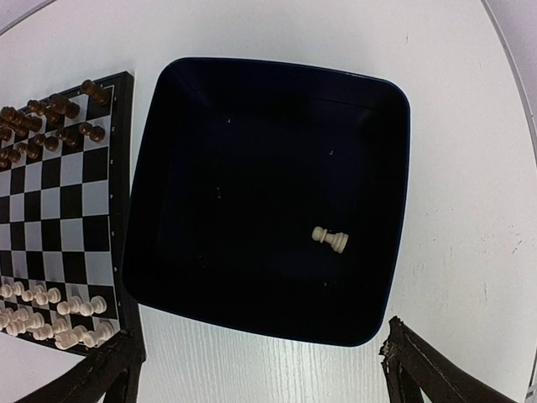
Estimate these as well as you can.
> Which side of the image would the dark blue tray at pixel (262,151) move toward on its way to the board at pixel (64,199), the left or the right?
Left.
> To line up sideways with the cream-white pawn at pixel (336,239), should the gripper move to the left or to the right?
Right.
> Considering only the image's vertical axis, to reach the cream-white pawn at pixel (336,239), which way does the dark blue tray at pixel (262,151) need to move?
Down.
